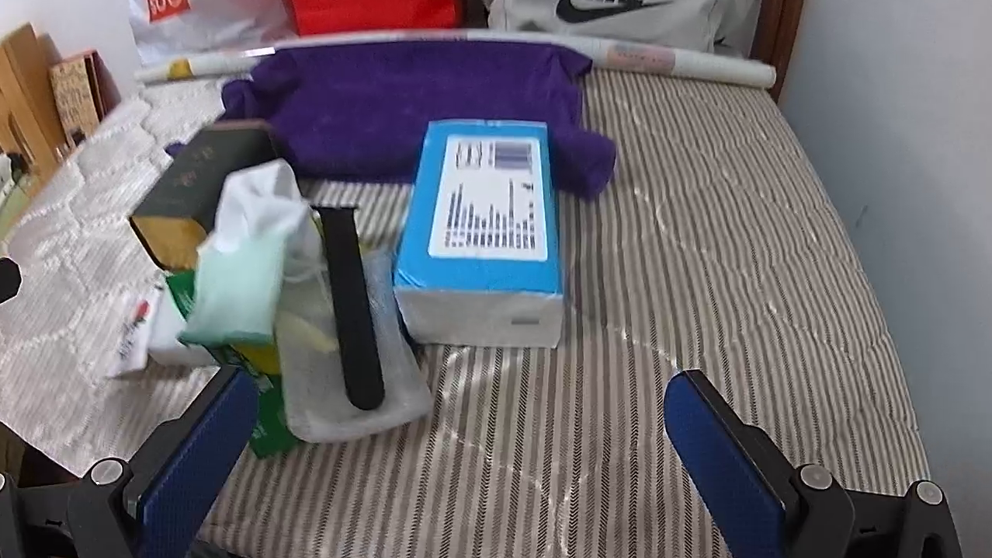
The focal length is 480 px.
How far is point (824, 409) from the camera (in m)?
0.230
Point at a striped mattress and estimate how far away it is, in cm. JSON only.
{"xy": [724, 249], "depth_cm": 33.2}
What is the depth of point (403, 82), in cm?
51.5
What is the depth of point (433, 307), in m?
0.257
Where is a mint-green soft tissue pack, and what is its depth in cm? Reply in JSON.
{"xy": [243, 273], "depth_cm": 24.2}
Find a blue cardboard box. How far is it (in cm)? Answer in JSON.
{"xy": [491, 210], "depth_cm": 28.2}
